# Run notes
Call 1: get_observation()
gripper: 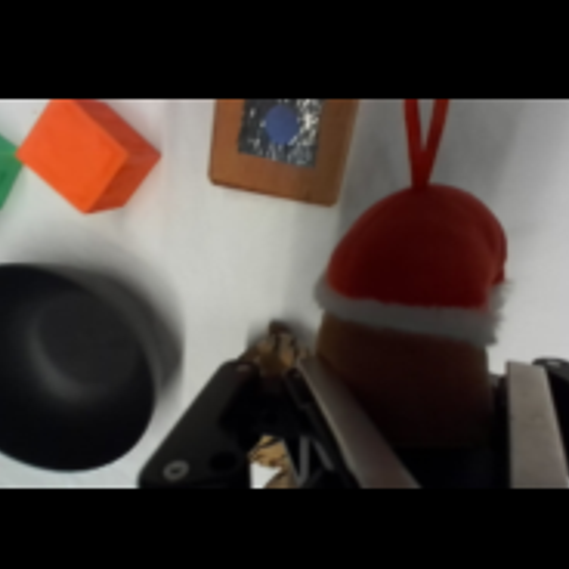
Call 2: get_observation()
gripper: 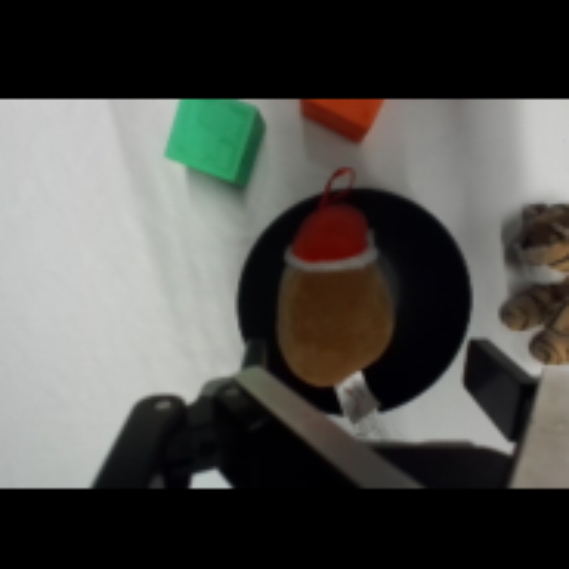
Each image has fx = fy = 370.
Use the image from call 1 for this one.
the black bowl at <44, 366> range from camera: 0.343 m
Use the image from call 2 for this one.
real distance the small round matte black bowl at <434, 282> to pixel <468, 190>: 0.088 m
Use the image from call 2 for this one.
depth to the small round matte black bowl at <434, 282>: 0.304 m
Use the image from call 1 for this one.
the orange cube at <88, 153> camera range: 0.244 m
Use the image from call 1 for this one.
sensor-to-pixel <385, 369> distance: 0.105 m
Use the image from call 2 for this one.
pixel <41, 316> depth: 0.364 m
